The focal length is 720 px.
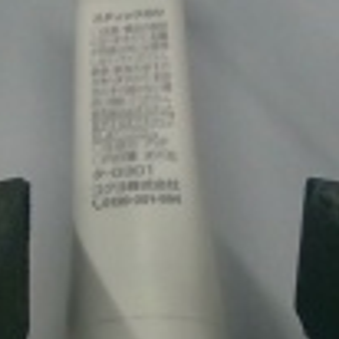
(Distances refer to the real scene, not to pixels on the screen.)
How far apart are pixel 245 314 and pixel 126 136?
37 mm

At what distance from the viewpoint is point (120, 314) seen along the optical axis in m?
0.102

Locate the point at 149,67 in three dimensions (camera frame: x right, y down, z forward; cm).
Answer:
(-0.4, -1.7, 12.1)

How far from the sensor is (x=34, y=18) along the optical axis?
0.152m

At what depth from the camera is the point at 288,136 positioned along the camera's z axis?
138mm

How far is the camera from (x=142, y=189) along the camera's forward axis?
4.35 inches

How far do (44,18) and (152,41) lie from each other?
39mm

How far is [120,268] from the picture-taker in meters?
0.105

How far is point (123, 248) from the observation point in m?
0.106

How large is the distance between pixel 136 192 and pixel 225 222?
0.085ft

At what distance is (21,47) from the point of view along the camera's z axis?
0.149 metres

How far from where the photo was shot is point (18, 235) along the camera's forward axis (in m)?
0.087

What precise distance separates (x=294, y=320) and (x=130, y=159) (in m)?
0.039

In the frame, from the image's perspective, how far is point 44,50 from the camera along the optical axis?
14.8 cm

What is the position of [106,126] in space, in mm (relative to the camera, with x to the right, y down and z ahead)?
(-10, -7, 116)

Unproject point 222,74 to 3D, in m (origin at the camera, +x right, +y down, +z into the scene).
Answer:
(0.010, -0.019, 0.145)
